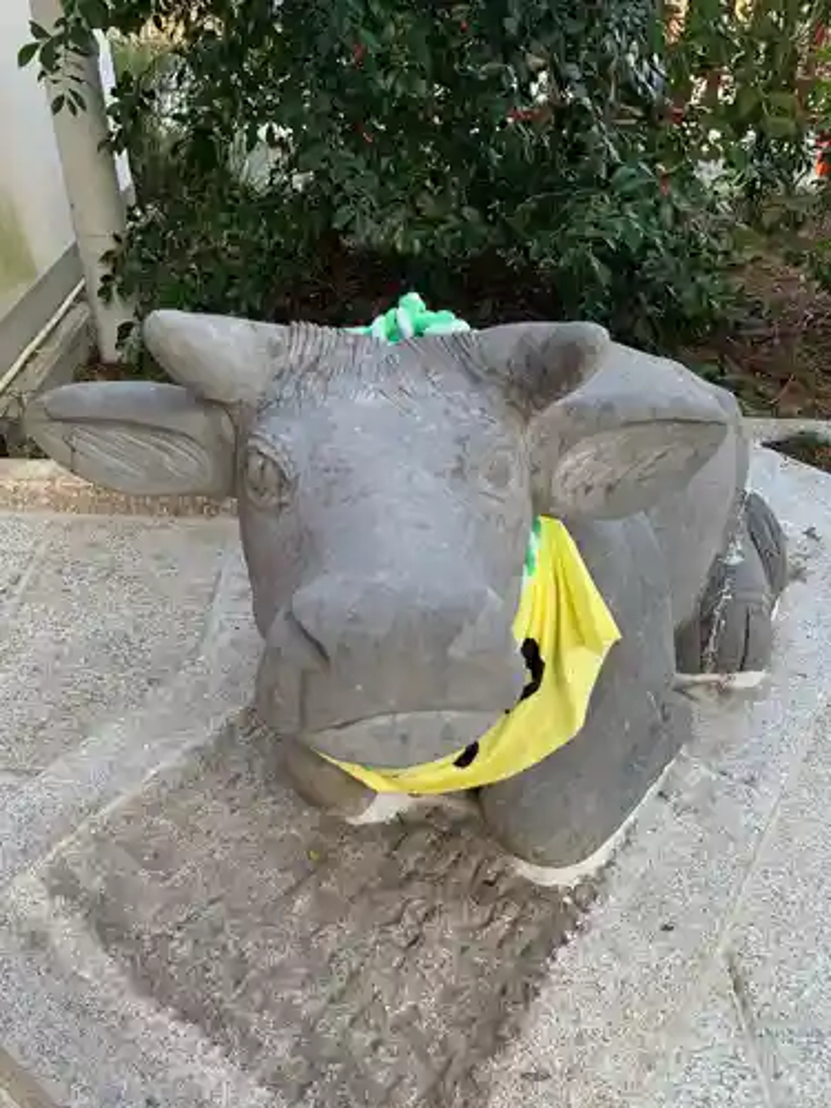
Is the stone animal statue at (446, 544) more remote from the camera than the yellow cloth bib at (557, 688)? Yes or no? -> No.
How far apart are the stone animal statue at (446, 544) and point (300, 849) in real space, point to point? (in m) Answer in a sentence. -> The estimated distance from point (300, 849) to the stone animal statue at (446, 544) is 0.708 meters.
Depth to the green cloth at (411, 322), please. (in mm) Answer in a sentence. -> From the viewpoint of this photo, the green cloth at (411, 322) is 1990 millimeters away.
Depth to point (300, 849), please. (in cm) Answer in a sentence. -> The range from the camera to point (300, 849) is 232.5 centimeters.
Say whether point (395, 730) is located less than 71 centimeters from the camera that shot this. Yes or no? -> No.
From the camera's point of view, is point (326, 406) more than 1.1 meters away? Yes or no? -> Yes.
